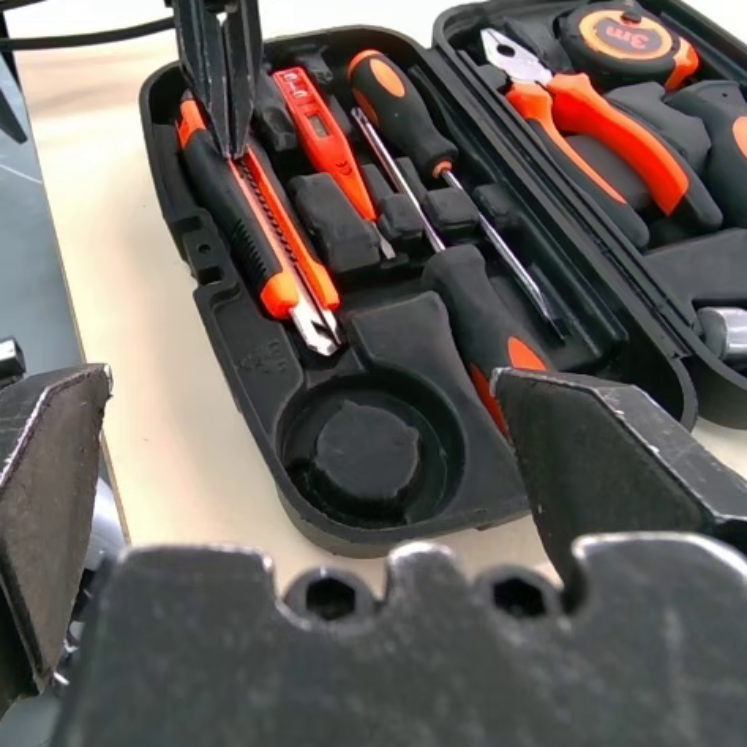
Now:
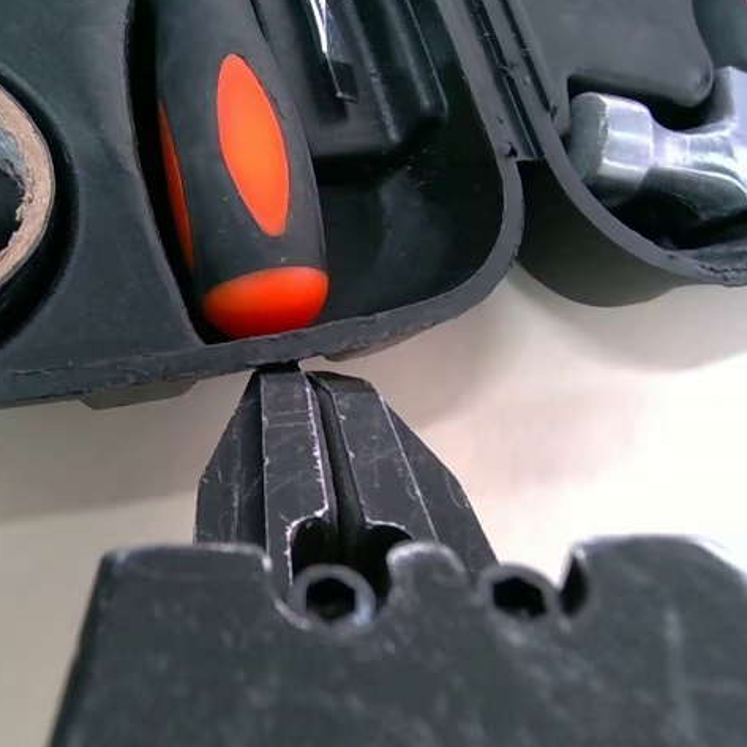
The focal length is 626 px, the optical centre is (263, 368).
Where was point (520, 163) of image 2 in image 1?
[682, 359]
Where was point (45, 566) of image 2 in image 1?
hidden
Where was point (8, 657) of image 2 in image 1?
hidden
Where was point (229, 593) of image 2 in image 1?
on the gripper
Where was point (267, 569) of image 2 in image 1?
on the gripper
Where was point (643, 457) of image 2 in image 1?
out of view
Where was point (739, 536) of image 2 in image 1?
out of view
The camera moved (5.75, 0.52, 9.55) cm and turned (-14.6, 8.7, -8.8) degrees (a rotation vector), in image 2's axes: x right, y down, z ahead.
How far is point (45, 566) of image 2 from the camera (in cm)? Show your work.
Match in image 1: hidden, so can't triangulate
Depth by eye ~ 10.8 cm
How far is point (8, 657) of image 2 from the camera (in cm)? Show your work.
Match in image 1: hidden, so can't triangulate
Depth by eye ~ 10.4 cm
